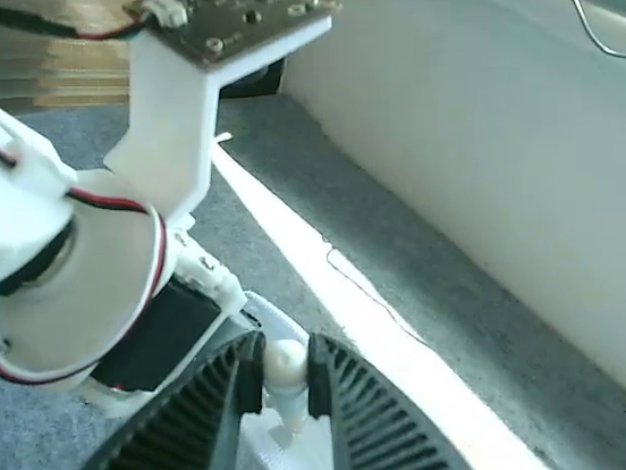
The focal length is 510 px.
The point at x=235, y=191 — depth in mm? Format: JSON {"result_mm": 572}
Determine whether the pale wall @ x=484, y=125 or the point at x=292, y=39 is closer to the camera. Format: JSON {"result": "point at x=292, y=39"}
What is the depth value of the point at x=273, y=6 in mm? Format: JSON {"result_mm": 132}
